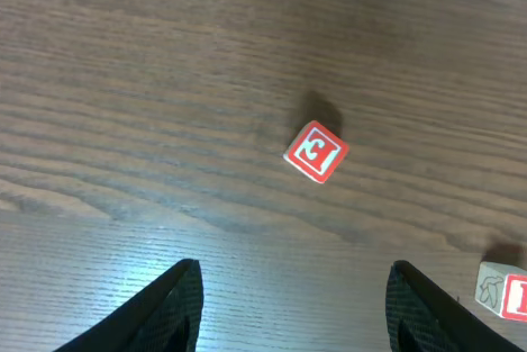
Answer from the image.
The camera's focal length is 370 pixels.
jaw tip to the red-framed cube located at (x=315, y=154) distance = 14.0 cm.
